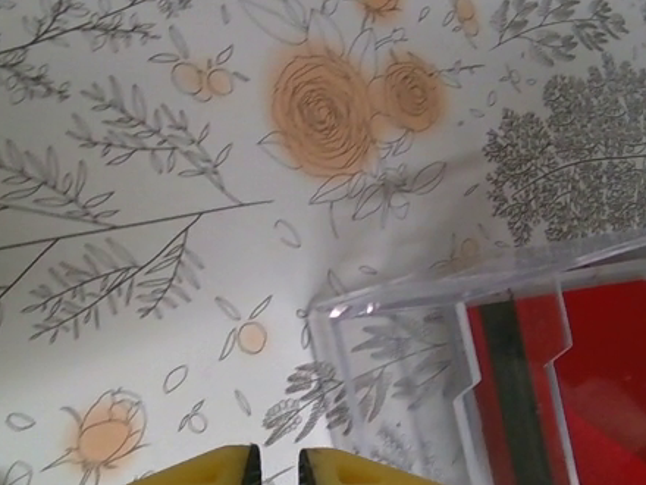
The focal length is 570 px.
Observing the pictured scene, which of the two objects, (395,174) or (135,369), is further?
(395,174)

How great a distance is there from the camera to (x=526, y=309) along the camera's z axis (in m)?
0.178

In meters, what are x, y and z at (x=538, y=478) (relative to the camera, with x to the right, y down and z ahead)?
(0.067, 0.074, 0.181)

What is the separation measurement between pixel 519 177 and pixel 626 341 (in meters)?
0.093

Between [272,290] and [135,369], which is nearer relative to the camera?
[135,369]

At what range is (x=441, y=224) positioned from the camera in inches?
8.51

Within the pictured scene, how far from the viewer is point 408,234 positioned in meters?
0.206

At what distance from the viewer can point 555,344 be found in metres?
0.175

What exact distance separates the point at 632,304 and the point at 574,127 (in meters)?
0.127

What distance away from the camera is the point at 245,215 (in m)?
0.170

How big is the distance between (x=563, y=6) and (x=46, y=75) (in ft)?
0.782

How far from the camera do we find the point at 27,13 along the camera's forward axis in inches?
5.53

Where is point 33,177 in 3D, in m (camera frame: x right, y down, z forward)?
(-0.072, -0.016, 0.136)

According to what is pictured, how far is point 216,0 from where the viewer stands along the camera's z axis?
0.567 ft

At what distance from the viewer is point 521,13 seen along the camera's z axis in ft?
0.856

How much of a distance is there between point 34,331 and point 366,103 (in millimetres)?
130

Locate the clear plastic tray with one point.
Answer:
(385, 328)

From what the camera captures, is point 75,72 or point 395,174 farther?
point 395,174
